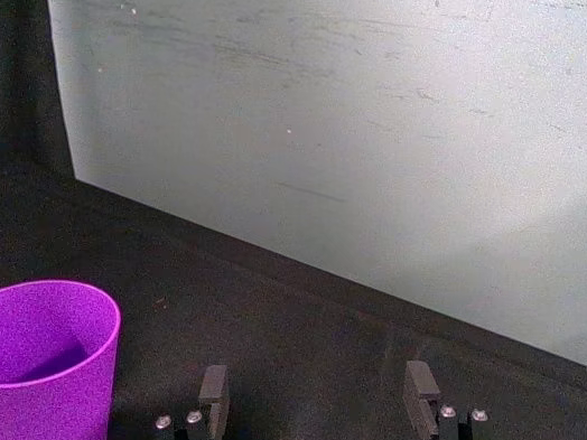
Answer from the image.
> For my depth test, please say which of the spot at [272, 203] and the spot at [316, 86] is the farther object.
the spot at [272, 203]
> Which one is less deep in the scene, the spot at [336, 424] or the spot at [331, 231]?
the spot at [336, 424]
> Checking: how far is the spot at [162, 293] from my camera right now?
roughly 35.2 centimeters
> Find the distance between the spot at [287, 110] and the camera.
roughly 70.2 centimeters
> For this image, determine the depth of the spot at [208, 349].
roughly 31.1 centimeters
